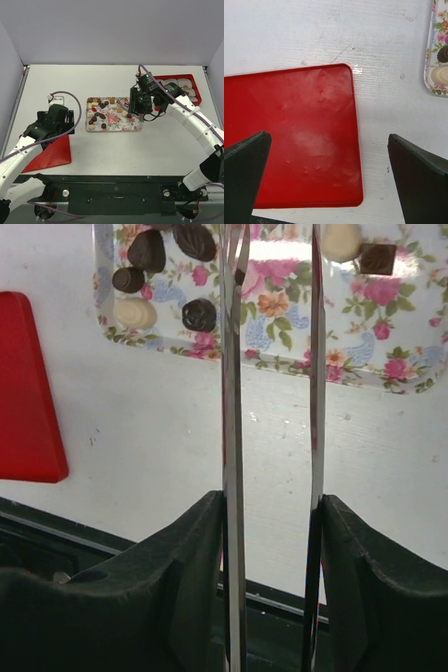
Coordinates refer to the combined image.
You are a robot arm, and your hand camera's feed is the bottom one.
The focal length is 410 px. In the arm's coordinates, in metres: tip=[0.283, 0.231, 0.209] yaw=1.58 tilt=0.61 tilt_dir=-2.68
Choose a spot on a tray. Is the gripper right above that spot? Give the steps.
Tray: pixel (353, 346)
Spot straight below the gripper: (346, 391)
Offset right in the picture ≈ 0.003 m
Offset up in the picture ≈ 0.036 m
Picture right, in the arm's axes = (cos(yaw), sin(yaw)) = (cos(1.58), sin(1.58)) = (-0.009, 1.000)
Picture up, in the arm's axes = (-sin(yaw), cos(yaw)) = (-1.000, -0.009)
Move = offset right · picture right + offset up · picture up = 0.003 · (-0.009, 1.000) + 0.036 · (-1.000, -0.009) = (-0.036, 0.003) m
Goal = tip + move = (0.283, 0.231) + (-0.036, 0.003) = (0.247, 0.234) m
Length of the move = √((-0.036)² + 0.003²) = 0.036 m
Lined up (within 0.02 m)? 0.036 ≥ 0.02, so no
